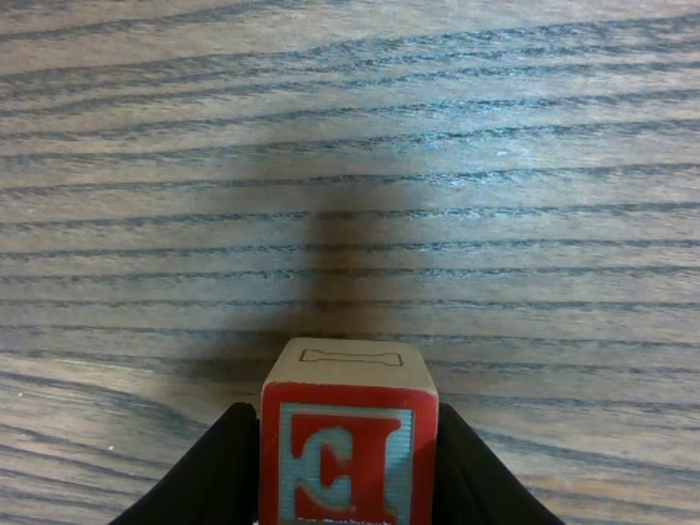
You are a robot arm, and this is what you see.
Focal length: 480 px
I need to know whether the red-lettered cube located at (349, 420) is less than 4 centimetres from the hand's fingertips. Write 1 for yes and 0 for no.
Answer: 1
